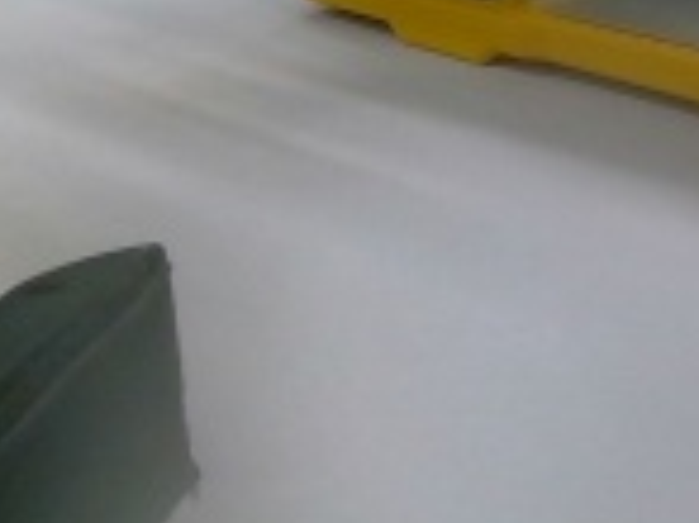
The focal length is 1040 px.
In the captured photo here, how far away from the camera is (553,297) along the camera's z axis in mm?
271

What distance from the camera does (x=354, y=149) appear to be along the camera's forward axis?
1.202ft

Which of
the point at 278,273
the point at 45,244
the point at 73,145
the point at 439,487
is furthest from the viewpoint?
the point at 73,145

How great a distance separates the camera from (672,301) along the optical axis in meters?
0.262

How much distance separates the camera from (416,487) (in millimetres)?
216

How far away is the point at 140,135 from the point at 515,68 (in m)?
0.148

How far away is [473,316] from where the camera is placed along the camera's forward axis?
0.268m

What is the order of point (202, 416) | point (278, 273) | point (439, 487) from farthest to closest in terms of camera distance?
point (278, 273), point (202, 416), point (439, 487)

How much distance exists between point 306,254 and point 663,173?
118 millimetres

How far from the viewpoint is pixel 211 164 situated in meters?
0.366

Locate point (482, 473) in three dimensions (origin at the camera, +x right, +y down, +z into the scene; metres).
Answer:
(0.028, 0.044, 0.217)

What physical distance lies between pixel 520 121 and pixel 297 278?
12.4 centimetres

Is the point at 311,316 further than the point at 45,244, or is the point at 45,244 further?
the point at 45,244

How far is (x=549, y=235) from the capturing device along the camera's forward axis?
0.299m

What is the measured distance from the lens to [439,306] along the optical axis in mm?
274

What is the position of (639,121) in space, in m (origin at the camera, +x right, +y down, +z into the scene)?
(0.105, -0.051, 0.365)

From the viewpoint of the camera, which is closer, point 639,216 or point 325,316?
point 325,316

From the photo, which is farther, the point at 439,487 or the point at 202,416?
the point at 202,416

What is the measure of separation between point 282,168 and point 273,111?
0.050 meters

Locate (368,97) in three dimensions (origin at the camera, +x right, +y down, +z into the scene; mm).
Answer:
(8, -64, 407)

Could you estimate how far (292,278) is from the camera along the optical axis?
0.294 metres

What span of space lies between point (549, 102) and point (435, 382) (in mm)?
176

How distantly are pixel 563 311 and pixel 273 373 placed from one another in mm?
74
